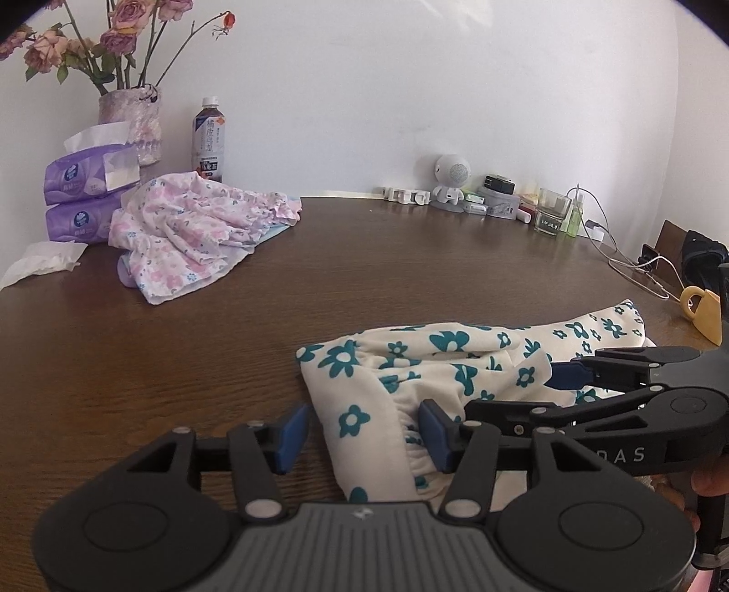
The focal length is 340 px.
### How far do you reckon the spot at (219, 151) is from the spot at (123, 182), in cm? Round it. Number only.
22

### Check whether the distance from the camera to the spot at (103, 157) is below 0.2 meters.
no

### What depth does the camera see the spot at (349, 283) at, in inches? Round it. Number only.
13

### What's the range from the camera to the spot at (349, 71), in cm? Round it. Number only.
55

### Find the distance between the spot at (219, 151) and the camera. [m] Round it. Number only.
0.52

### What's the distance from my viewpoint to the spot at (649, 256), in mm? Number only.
680

